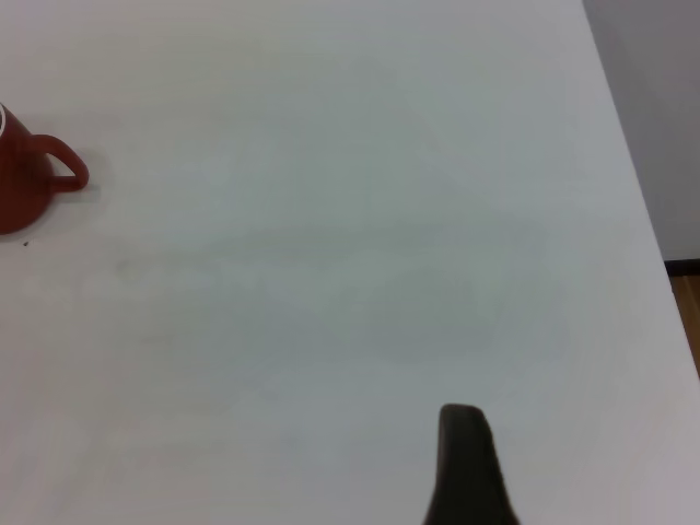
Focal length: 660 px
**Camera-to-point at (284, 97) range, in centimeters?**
51.0 cm.

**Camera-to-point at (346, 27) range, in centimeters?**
54.4 cm.

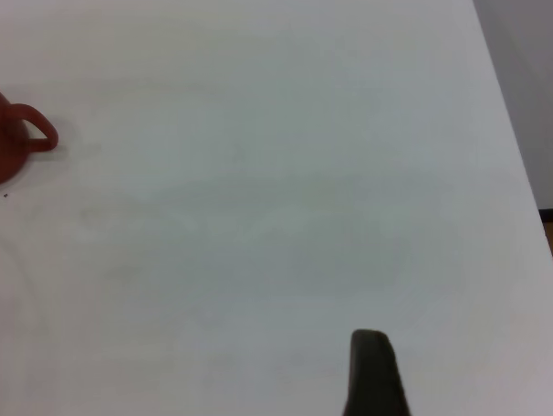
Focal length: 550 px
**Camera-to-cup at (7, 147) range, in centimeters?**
41.3 cm.

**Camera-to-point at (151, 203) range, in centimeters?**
43.6 cm.

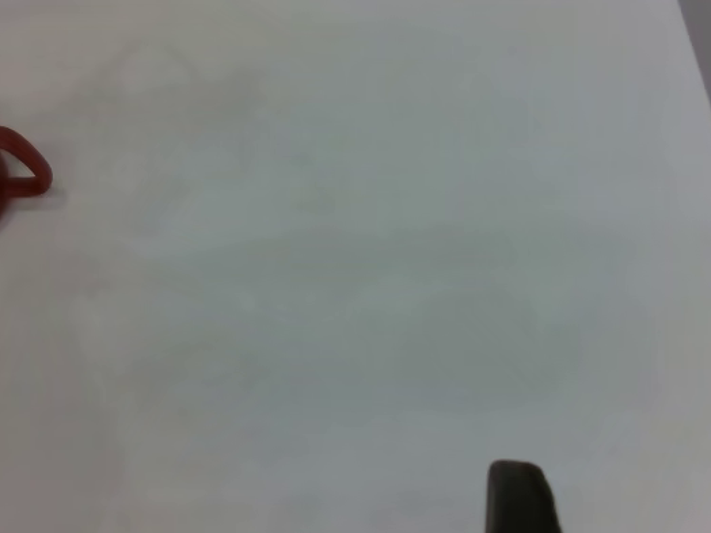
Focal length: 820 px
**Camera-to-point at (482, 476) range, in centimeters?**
39.2 cm.

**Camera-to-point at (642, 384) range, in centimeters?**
41.2 cm.

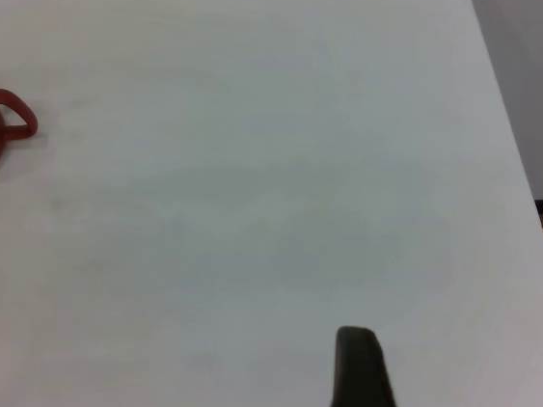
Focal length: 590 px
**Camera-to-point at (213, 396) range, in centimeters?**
44.9 cm.

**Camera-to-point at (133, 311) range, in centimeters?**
48.1 cm.

